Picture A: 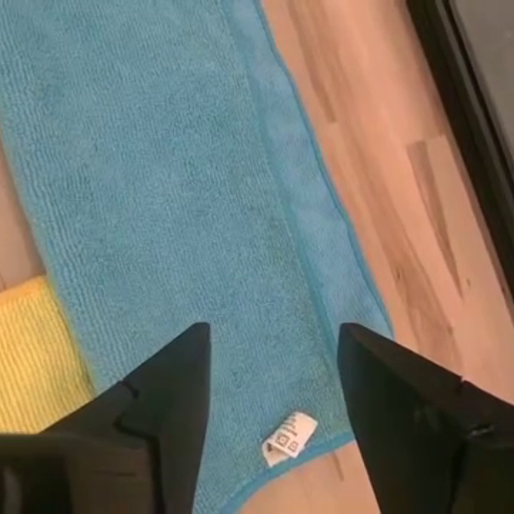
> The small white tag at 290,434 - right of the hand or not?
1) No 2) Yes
2
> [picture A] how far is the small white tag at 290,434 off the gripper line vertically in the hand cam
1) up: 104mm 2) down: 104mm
2
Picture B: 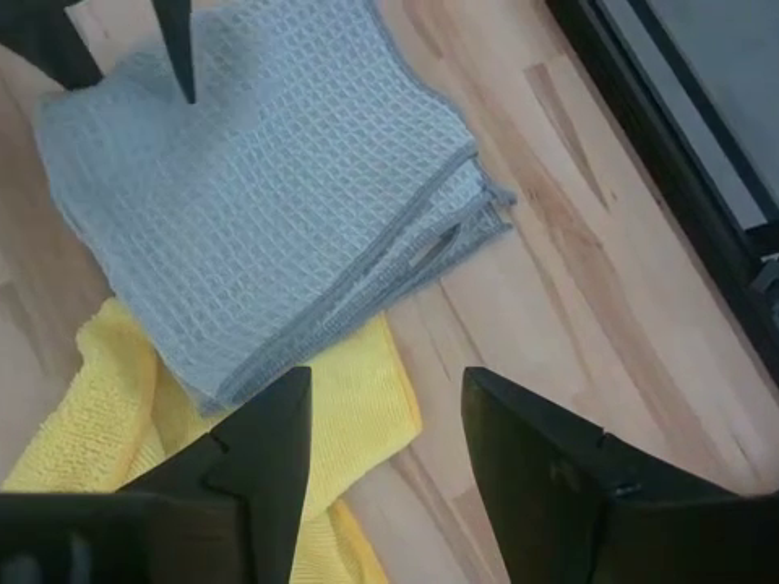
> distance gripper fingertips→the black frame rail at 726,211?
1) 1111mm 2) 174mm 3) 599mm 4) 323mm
4
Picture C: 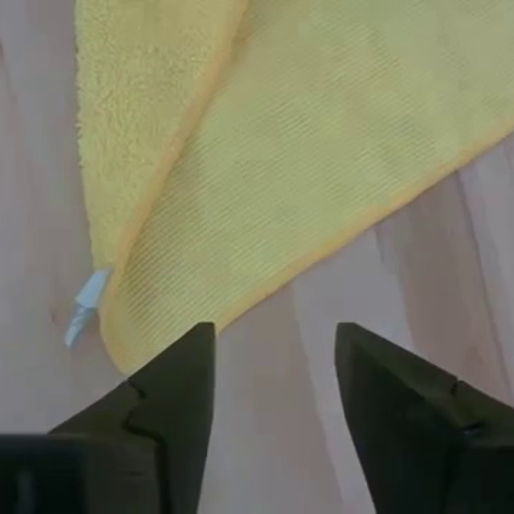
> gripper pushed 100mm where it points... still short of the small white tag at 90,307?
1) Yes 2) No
2
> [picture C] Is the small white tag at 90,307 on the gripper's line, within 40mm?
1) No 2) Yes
1
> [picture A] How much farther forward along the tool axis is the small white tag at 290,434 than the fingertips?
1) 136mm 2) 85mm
2
